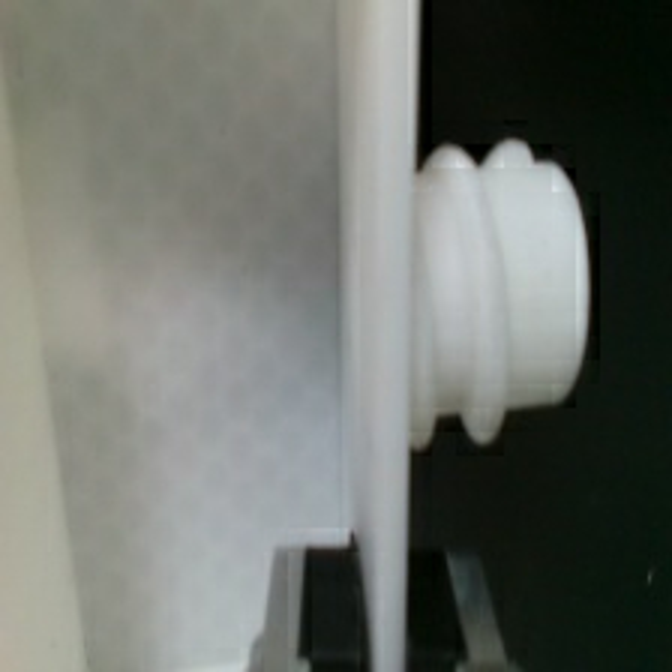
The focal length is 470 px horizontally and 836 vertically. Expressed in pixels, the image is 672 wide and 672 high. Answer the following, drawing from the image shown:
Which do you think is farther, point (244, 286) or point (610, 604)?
point (610, 604)

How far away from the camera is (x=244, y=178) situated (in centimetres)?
10.1

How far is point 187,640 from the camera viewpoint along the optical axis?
0.121m

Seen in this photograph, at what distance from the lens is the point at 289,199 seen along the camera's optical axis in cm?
10.3

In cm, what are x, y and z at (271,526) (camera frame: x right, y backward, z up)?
(-1.7, -11.7, -2.7)

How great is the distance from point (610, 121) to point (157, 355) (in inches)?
4.02

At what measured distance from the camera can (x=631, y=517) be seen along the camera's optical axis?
0.399 feet

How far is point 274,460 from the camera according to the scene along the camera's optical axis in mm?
114

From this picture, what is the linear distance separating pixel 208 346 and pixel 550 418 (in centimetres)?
8.1

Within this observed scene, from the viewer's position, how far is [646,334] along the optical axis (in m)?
0.112

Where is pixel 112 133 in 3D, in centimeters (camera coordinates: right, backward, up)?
(-4.6, -9.6, 2.2)

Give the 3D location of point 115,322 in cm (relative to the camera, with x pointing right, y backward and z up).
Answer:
(-4.9, -10.4, 0.1)

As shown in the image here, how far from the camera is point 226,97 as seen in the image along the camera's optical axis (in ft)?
0.319

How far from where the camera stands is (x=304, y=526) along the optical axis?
11.8 cm

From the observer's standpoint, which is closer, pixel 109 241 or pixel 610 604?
pixel 109 241

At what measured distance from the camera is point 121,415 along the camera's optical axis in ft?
0.354

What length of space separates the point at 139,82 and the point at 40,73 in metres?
0.019

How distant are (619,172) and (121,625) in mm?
131

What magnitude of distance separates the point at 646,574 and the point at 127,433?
133mm

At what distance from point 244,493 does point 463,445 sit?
53 mm

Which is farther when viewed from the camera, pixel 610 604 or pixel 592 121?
pixel 610 604
